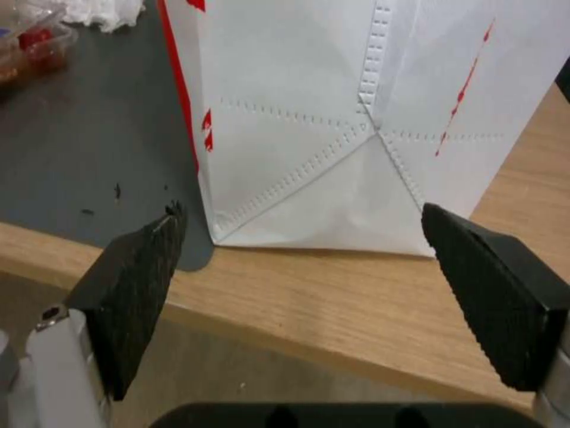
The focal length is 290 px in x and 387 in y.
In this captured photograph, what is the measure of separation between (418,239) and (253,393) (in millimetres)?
810

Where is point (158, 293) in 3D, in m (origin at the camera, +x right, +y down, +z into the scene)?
(-0.044, 0.020, 0.099)

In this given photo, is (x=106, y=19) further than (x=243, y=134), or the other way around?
(x=106, y=19)

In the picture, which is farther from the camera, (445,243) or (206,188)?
(206,188)

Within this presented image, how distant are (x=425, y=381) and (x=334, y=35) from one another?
0.591 feet

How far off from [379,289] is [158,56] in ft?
1.155

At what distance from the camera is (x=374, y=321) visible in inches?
8.54

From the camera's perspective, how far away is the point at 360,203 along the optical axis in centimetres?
20.2

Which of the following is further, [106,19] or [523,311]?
[106,19]

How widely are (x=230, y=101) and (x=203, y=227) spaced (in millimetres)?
105

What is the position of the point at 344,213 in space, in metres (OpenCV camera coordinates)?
(0.041, -0.002, 0.207)

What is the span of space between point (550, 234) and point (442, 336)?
162 millimetres

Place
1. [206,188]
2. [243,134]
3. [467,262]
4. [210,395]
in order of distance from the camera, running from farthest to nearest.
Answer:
[210,395] > [206,188] > [243,134] > [467,262]

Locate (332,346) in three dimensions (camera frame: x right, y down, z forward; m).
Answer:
(0.033, 0.069, 0.204)

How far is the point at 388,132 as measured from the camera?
17.3cm

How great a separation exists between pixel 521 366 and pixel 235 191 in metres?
0.167

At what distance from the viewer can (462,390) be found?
0.654 ft

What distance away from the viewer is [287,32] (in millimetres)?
149

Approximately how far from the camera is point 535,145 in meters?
0.348

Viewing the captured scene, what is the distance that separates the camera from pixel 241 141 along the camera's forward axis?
0.184 meters

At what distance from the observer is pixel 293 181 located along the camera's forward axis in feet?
0.638

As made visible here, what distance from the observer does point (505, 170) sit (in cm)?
31.9

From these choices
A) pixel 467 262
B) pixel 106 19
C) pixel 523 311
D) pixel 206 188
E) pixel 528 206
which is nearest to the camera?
pixel 523 311
